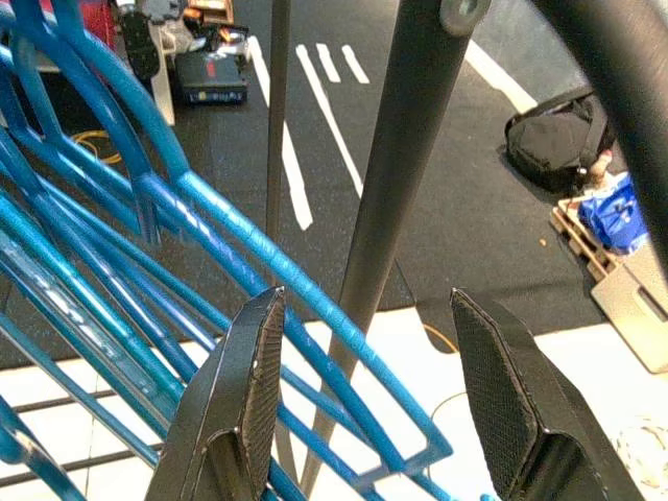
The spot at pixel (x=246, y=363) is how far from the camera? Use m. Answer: ~0.078 meters
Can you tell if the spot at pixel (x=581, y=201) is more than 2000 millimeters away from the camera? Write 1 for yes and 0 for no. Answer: 0
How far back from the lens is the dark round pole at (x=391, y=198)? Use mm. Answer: ~131 millimeters
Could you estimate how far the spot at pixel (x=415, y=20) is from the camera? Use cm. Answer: ~9.3 centimeters
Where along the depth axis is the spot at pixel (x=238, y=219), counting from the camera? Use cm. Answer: ~12.6 centimeters
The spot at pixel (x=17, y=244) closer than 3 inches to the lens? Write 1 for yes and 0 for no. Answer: 0
